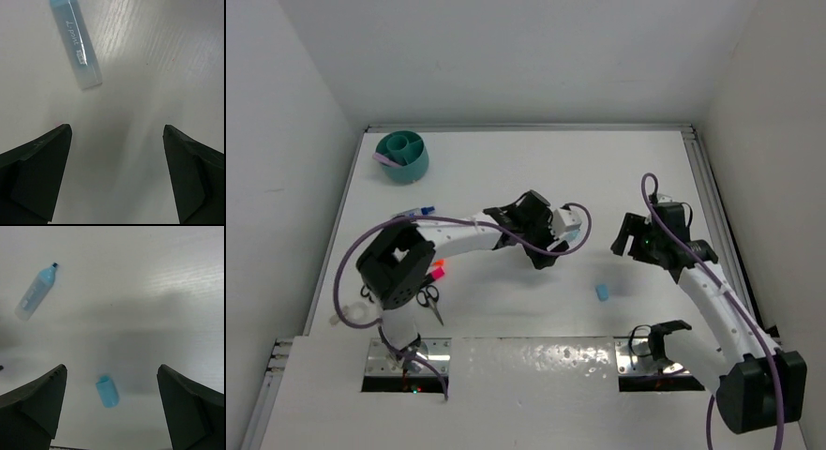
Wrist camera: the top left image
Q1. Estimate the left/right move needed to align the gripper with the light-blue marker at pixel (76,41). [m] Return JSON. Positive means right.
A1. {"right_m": -0.038}

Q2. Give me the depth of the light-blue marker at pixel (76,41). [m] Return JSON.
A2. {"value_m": 0.181}

